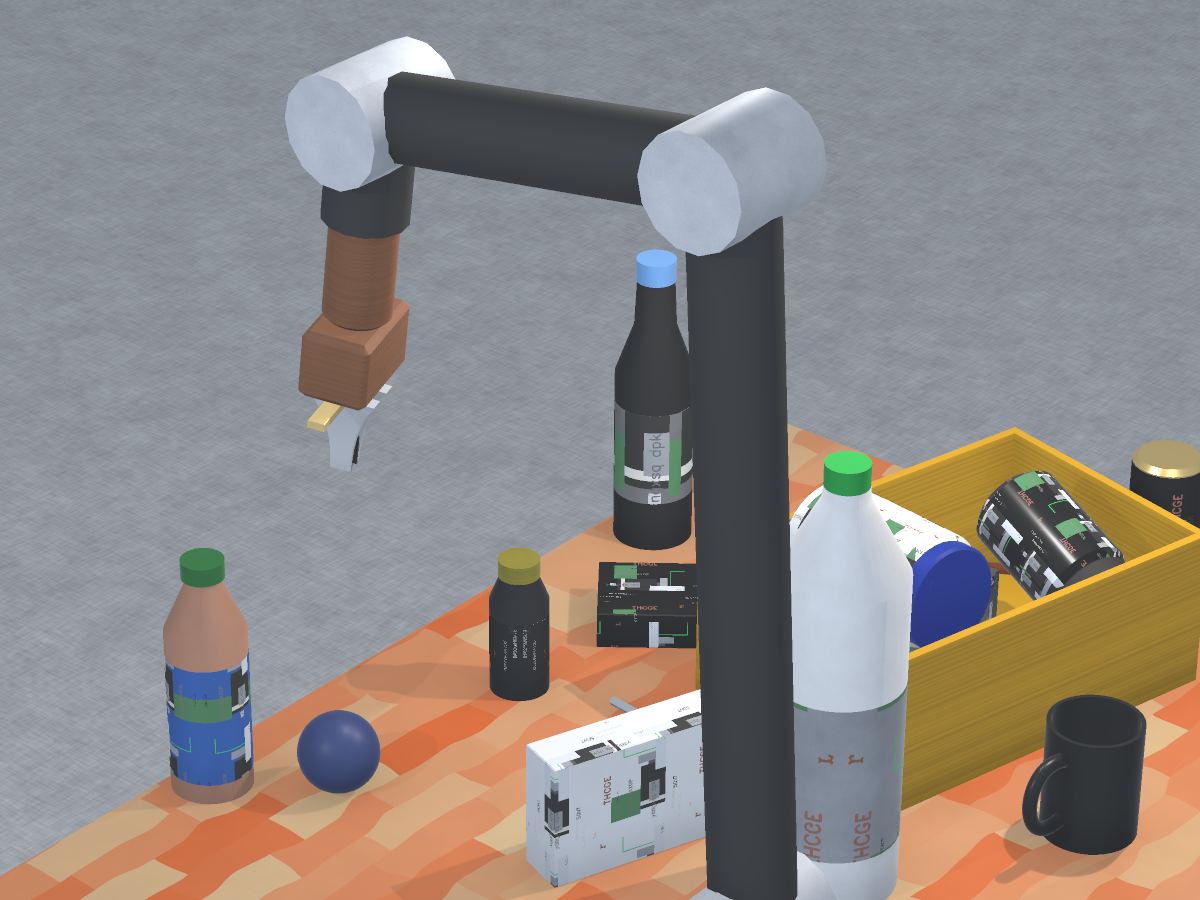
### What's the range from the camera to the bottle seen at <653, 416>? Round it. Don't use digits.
Two hundred eighty-six centimetres.

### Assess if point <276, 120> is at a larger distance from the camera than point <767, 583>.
Yes.

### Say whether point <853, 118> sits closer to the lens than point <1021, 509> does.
No.

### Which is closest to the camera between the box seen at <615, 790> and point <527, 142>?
Point <527, 142>.

